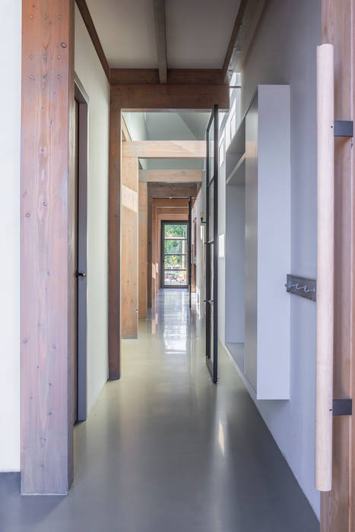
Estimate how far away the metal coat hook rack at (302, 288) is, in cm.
214.5
